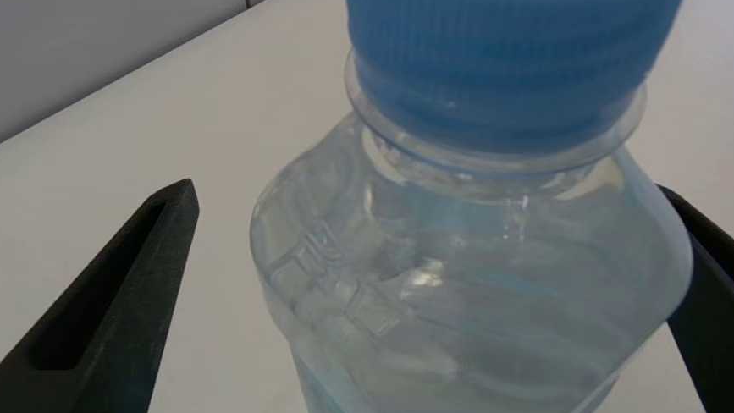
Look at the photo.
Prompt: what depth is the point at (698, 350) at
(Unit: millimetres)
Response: 92 millimetres

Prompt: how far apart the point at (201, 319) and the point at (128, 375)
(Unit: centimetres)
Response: 14.6 centimetres

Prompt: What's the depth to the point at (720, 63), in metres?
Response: 0.334 metres

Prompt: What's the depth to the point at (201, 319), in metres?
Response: 0.223 metres

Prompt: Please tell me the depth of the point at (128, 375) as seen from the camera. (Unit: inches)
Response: 3.2 inches

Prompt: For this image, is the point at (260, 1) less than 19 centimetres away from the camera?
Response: no

